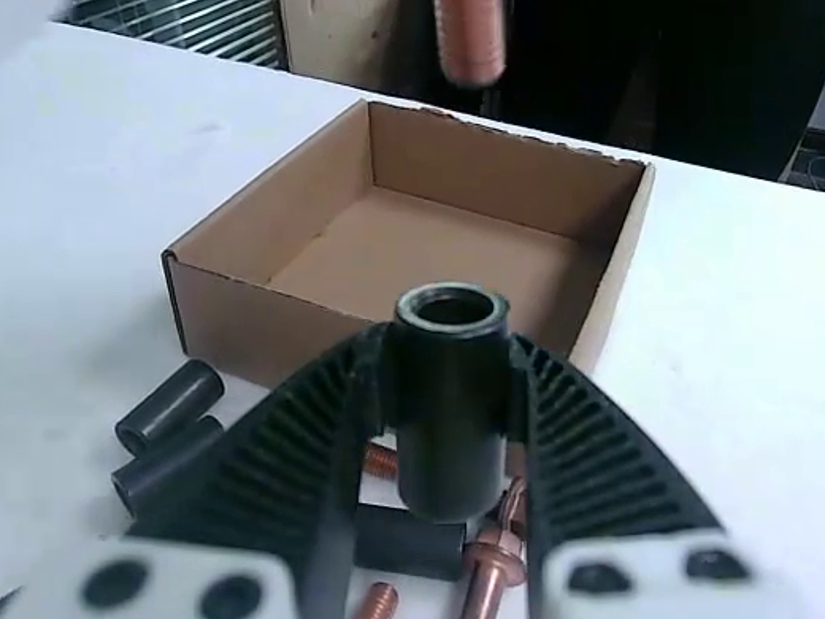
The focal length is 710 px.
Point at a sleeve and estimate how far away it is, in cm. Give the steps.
Position in the image: (452, 394)
Edges: (444, 521), (458, 283)
Apparent size = √((458 − 444)² + (521 − 283)²) = 238 px
Real size ≈ 4.3 cm
Distance from the camera = focal length × real size / apparent size = 710 × 4.3 / 238 = 12.8 cm
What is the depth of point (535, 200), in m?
0.36
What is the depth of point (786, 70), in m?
0.82
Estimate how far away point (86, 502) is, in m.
0.23
